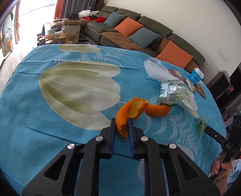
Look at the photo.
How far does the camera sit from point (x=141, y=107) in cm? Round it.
I'd say 13cm.
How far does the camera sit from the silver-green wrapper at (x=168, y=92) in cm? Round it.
I'd say 15cm.
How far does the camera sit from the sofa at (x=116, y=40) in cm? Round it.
I'd say 114cm.
